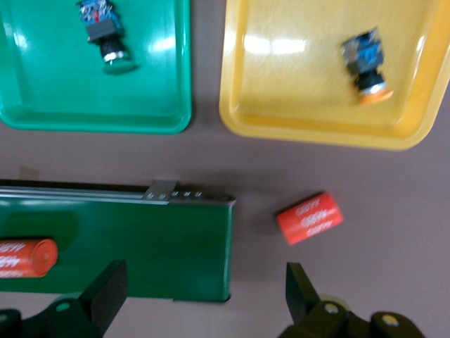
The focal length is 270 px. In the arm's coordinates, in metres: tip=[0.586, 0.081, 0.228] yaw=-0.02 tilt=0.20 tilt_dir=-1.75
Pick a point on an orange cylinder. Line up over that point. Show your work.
Orange cylinder: pixel (29, 257)
Where the gripper would land: (222, 162)
Error right in the picture ≈ -0.228 m
Error up in the picture ≈ -0.087 m
Picture right, in the arm's axes = (cos(yaw), sin(yaw)) = (cos(-0.02), sin(-0.02)) = (1.000, -0.020)
Picture up, in the arm's axes = (-sin(yaw), cos(yaw)) = (0.020, 1.000)
Move = error right × picture right + error up × picture up = -0.228 × (1.000, -0.020) + (-0.087) × (0.020, 1.000) = (-0.230, -0.082) m
New position = tip + move = (0.586, 0.081) + (-0.230, -0.082) = (0.356, -0.001) m
Length of the move = √((-0.230)² + (-0.082)²) = 0.244 m
Lined up before moving (within 0.02 m)? 0.244 ≥ 0.02, so no
